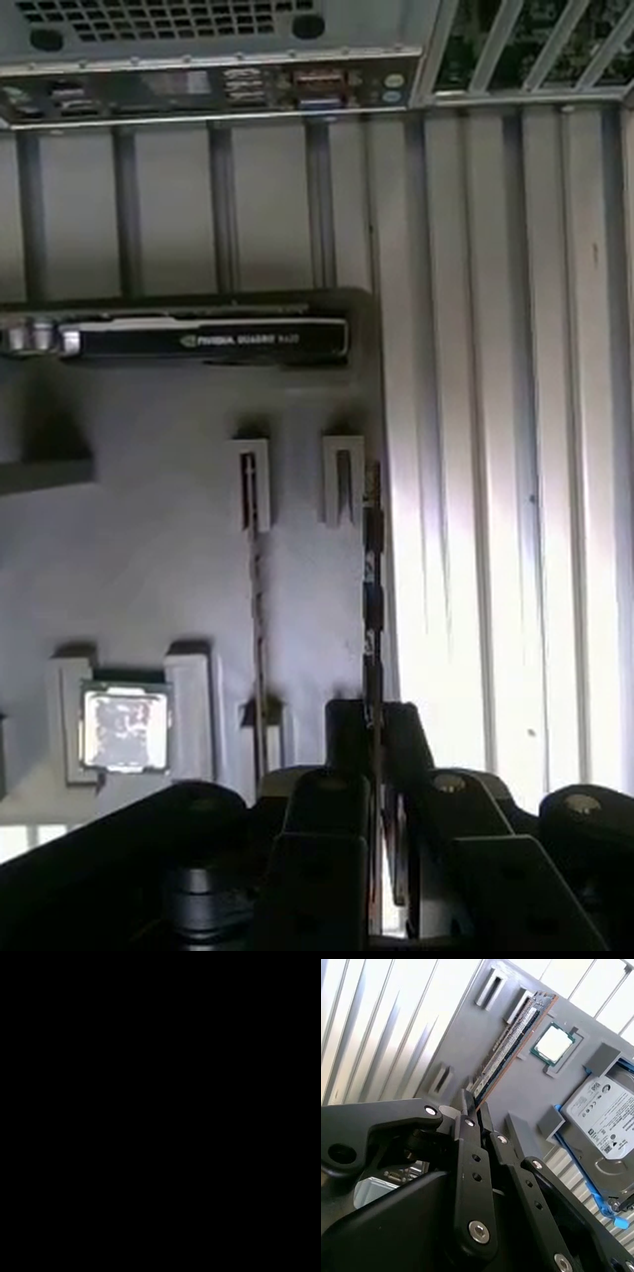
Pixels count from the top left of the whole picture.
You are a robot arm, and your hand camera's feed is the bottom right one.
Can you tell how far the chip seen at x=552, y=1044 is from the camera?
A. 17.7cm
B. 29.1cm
B. 29.1cm
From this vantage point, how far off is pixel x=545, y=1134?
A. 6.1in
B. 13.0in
B. 13.0in
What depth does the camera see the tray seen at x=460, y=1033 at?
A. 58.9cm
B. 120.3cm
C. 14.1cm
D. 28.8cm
D. 28.8cm
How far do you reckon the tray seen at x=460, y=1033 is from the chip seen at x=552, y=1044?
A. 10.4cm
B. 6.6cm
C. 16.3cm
A. 10.4cm
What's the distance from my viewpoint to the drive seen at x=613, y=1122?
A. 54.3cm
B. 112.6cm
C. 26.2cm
C. 26.2cm
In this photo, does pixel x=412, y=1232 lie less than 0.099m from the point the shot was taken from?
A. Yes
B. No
A. Yes
